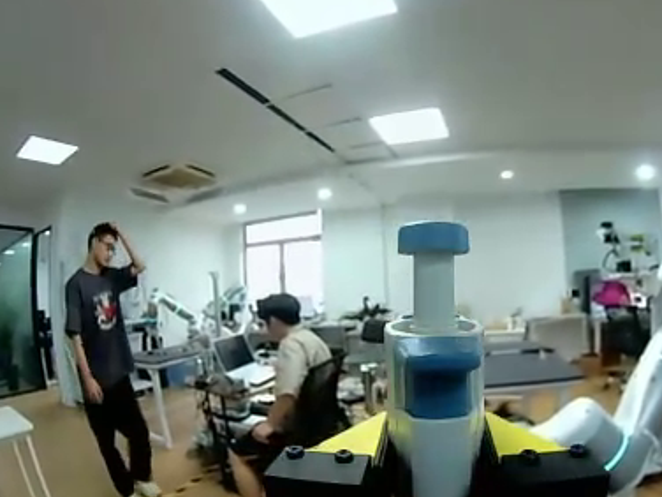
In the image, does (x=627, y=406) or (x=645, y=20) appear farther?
(x=645, y=20)

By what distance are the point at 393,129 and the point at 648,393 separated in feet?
10.037

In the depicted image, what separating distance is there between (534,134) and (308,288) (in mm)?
3970

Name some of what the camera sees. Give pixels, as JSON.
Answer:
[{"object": "pipette", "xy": [433, 453]}]

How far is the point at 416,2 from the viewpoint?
5.297ft

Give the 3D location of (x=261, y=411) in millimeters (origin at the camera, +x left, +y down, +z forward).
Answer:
(637, 1307, 2872)

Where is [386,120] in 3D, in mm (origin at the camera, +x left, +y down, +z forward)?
(-422, -1075, 3002)

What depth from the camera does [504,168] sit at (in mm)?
3895

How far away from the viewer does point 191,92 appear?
2.411 metres

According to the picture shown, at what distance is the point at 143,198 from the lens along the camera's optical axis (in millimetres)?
4498

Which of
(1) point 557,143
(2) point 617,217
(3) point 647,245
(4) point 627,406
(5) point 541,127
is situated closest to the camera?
(4) point 627,406

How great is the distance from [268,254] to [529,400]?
459.8 centimetres

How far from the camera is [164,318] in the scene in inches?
114.23

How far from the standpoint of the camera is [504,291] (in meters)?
4.756

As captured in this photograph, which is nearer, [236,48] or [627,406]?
[627,406]

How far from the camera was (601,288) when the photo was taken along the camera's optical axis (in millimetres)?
4045

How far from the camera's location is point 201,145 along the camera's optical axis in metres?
3.356

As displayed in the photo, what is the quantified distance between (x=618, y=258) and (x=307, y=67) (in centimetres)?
232.5
